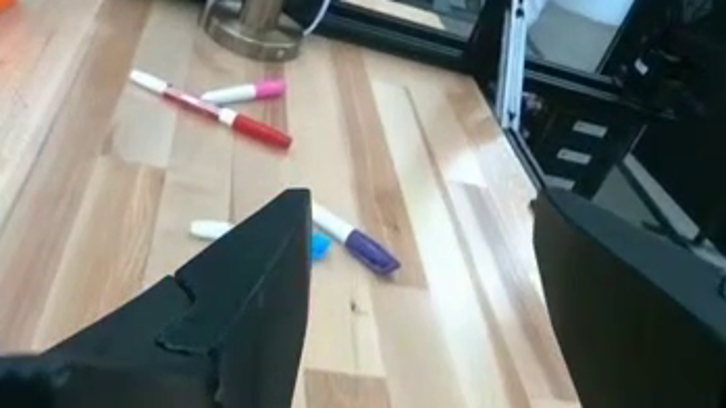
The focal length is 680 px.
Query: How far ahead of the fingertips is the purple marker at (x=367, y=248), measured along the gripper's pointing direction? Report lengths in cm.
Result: 28.4 cm.
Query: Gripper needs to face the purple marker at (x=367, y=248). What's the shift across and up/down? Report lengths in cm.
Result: 1.2 cm left; 18.1 cm down.
